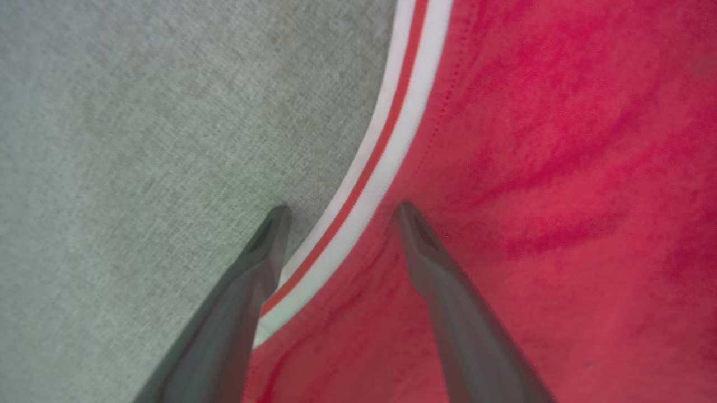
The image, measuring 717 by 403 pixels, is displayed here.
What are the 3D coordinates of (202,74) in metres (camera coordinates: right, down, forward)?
(-0.046, -0.035, 0.080)

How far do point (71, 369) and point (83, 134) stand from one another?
120mm

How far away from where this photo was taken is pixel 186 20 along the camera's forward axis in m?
0.08

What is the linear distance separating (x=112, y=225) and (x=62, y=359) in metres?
0.09

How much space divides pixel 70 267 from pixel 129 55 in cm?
8.8

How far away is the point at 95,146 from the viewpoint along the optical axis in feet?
0.28

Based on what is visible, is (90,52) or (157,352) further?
(157,352)

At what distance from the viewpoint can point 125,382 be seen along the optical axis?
118 millimetres

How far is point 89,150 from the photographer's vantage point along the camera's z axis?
0.09 m

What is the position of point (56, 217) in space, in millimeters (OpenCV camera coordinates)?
(-113, 10, 97)

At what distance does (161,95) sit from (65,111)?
3.8 cm

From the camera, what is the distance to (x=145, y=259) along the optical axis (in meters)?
0.10

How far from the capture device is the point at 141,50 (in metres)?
0.08

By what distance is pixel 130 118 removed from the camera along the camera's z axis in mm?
82

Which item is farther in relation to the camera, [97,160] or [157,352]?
[157,352]

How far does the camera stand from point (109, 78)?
0.264 feet

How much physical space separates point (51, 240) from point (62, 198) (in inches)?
0.86

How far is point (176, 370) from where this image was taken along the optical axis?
0.05 m

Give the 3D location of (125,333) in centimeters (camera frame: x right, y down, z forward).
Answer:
(-9.6, 5.9, 10.9)

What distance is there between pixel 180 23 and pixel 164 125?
0.099 feet
